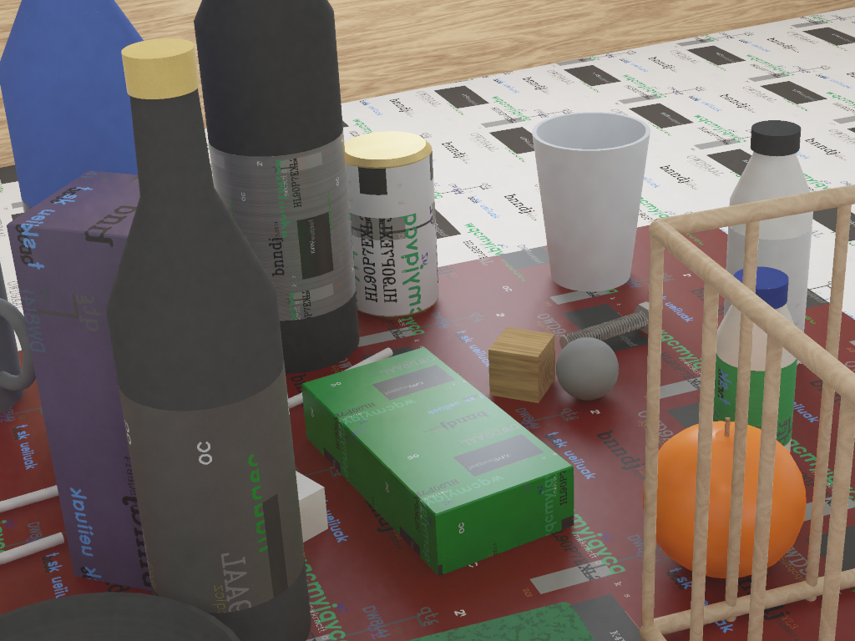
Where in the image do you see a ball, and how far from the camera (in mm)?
(587, 368), 894 mm

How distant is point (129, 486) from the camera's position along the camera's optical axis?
73.2 centimetres

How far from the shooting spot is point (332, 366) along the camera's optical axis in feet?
3.200

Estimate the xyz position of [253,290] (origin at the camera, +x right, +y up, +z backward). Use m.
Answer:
(-0.076, 0.013, -0.628)

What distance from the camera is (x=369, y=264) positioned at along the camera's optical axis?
39.95 inches

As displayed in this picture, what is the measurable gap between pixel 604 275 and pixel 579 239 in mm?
36

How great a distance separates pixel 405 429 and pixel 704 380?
268mm

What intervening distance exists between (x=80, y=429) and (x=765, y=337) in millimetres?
371

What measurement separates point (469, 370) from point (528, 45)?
2.781m

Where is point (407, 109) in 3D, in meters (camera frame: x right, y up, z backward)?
(-0.048, 0.499, -3.410)

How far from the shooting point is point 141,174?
2.000ft

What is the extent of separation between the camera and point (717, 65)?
3605mm

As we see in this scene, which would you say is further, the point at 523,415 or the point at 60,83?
the point at 523,415

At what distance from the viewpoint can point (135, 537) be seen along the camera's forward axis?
74.6 centimetres

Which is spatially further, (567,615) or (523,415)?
(523,415)

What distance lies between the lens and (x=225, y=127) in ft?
2.954

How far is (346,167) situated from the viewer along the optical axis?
992 millimetres

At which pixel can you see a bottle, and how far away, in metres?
(203, 375), 0.621 metres

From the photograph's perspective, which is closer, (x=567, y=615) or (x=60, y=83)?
(x=567, y=615)
